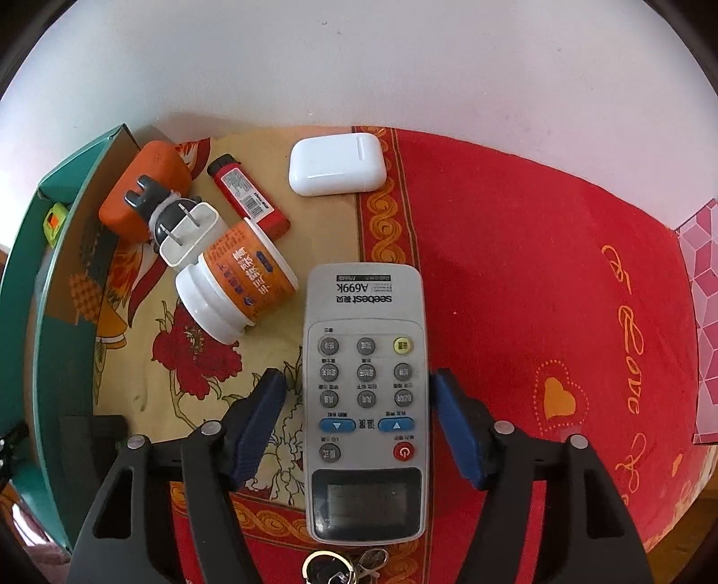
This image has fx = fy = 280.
<question>What distance separates point [456, 73] from the camera? Answer in inches.</question>
<answer>4.6 inches</answer>
<question>Estimate the real-world distance between the orange-labelled jar at pixel [238, 278] and the orange charger at pixel [166, 166]. Answer in inches.</question>
<answer>4.2 inches</answer>
<question>Estimate how far from the lens the orange charger at pixel [166, 166] is. Answer in inches.</question>
<answer>4.9 inches</answer>
